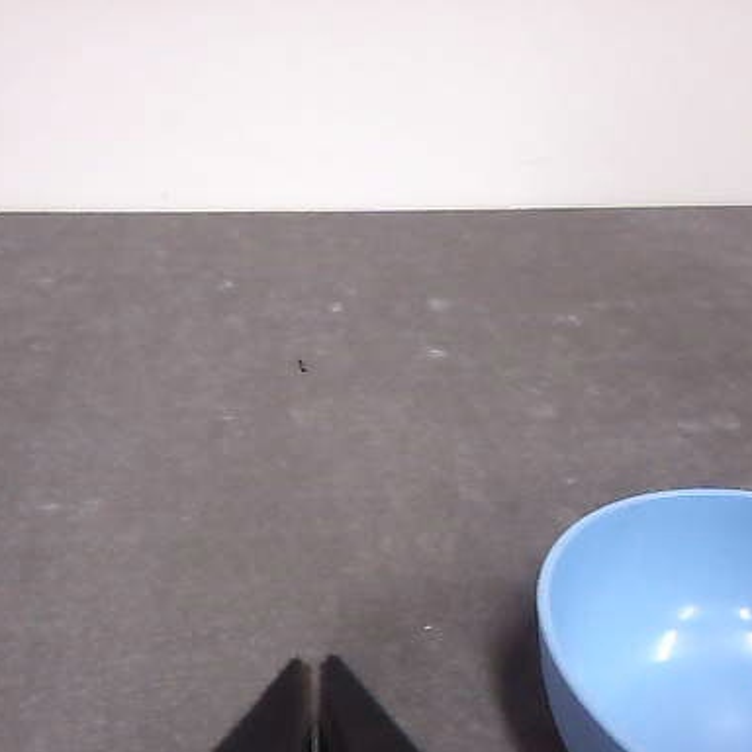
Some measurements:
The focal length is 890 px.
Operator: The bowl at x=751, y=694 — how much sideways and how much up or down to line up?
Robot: 134 mm to the right; 92 mm down
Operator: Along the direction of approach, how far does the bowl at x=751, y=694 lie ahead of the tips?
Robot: roughly 132 mm
